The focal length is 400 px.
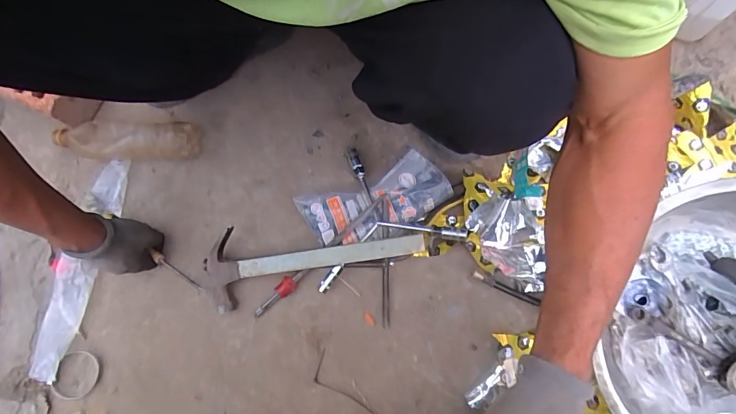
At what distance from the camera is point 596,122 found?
0.336 metres

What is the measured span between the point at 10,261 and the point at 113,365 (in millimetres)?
233

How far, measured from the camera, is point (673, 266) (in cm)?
57.2

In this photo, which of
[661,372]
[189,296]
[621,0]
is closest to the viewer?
[621,0]

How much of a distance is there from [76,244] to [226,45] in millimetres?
381

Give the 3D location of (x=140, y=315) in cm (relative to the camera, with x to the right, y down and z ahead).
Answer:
(-36.5, 17.4, 63.6)

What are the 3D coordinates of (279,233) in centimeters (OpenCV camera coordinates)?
(-14.6, 4.3, 65.0)

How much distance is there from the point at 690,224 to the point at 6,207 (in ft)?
2.801

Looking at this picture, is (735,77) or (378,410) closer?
(378,410)

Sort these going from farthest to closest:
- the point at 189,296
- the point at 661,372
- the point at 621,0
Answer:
the point at 189,296 → the point at 661,372 → the point at 621,0

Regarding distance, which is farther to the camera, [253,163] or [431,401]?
[253,163]

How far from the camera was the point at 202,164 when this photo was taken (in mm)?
683

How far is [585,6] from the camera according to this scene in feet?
0.819

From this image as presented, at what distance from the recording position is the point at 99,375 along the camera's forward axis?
615 mm

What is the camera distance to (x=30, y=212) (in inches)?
16.82

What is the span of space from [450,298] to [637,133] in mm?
376

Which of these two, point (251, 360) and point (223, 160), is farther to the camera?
point (223, 160)

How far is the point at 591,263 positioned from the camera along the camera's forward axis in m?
0.323

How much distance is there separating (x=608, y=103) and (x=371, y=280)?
16.52 inches

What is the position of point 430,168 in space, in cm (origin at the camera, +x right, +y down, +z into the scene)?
(10.0, -6.1, 63.8)

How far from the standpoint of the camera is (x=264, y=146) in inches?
26.92

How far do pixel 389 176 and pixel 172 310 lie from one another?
40.8 cm

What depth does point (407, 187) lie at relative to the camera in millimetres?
638
